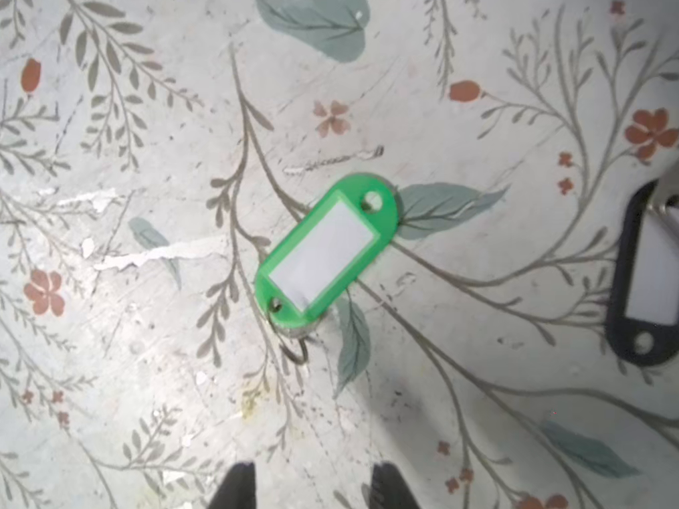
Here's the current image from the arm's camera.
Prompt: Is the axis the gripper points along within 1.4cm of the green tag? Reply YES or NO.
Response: NO.

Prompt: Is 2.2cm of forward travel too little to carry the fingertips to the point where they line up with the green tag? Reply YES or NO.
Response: YES.

